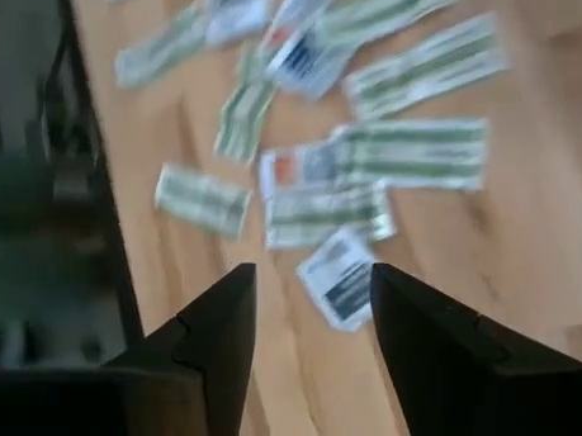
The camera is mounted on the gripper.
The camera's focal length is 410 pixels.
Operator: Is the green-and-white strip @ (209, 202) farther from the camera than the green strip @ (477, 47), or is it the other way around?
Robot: green-and-white strip
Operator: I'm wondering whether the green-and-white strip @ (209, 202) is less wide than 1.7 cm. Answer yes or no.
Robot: No
